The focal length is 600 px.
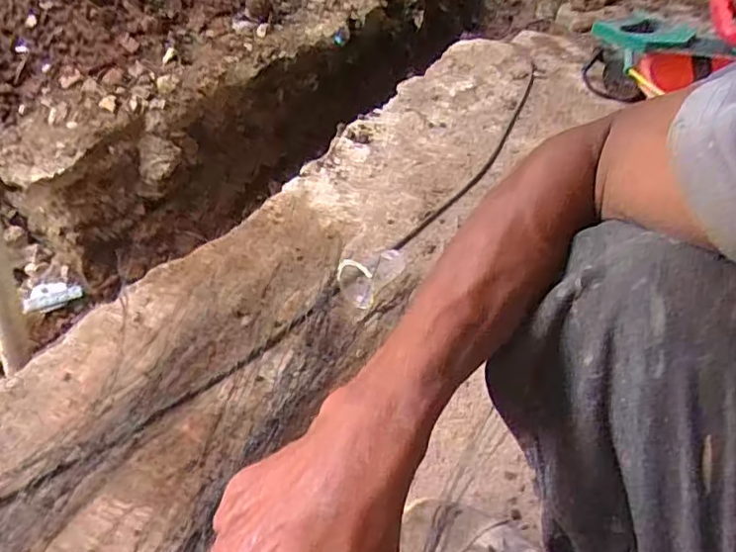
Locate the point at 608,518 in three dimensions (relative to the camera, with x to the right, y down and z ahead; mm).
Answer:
(130, 131, 320)

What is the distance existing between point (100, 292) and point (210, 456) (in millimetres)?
602

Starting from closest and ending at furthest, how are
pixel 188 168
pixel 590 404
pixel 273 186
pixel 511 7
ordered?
1. pixel 590 404
2. pixel 188 168
3. pixel 273 186
4. pixel 511 7

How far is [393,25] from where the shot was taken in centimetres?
166.7

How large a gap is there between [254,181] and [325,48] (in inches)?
14.50

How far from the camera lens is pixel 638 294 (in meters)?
0.26

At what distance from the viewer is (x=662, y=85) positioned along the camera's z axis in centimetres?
95.8

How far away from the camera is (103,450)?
69.0 centimetres

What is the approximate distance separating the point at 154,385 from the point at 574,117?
37.31 inches

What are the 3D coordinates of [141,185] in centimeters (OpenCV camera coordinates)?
(-45.4, -18.2, 119.6)

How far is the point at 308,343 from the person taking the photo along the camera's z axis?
79.2 cm

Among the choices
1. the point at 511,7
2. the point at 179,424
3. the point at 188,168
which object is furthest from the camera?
the point at 511,7

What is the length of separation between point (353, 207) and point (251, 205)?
0.44 metres

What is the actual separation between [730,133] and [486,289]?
0.398 ft

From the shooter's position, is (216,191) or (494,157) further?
(216,191)

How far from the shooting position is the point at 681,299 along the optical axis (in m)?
0.26

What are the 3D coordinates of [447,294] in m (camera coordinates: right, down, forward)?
(0.039, 0.009, 0.295)

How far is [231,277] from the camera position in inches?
34.98

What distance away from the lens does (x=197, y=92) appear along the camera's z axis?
123.6 centimetres

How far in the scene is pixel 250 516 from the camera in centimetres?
25.7

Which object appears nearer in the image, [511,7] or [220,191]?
[220,191]

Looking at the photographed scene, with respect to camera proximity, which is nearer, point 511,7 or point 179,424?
point 179,424

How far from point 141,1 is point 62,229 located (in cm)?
55.0
